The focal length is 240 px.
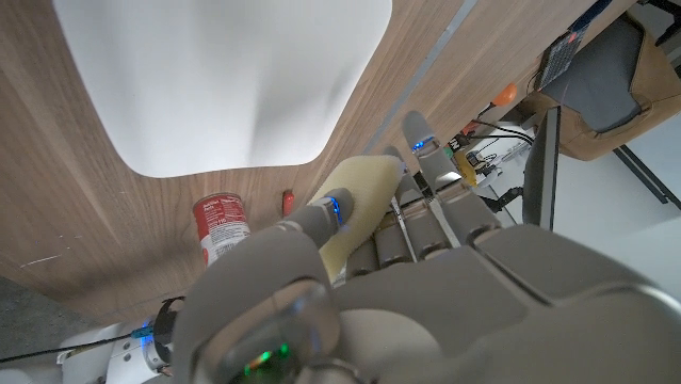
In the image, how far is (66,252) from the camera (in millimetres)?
295

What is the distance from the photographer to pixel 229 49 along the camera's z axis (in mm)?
180

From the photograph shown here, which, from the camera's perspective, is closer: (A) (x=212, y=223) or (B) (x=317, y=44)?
(B) (x=317, y=44)

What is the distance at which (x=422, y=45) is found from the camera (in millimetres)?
279

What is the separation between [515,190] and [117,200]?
42.47 inches

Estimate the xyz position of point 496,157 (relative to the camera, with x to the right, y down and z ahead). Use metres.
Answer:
(1.091, -0.220, 1.666)

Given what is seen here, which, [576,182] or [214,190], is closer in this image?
[214,190]

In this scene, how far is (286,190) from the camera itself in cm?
40.9

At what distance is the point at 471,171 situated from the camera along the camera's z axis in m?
1.208

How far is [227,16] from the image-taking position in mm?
165

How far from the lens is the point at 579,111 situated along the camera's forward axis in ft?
4.237

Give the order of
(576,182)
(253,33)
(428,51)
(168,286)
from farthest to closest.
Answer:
1. (576,182)
2. (168,286)
3. (428,51)
4. (253,33)

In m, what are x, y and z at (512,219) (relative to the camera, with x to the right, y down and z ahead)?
(1.356, 0.201, 1.856)

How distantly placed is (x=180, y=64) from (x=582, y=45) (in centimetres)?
126.8

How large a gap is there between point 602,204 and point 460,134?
59.87 inches

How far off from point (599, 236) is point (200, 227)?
230.6cm

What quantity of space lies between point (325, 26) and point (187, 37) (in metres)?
0.099

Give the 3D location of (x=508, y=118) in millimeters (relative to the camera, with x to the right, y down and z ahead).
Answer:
(899, -356, 1278)

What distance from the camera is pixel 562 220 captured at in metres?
1.710

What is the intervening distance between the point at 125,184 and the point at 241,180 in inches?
4.76

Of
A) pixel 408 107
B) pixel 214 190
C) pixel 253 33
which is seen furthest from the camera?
pixel 408 107

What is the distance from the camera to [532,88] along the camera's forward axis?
0.997 meters

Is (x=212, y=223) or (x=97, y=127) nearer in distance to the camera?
(x=97, y=127)
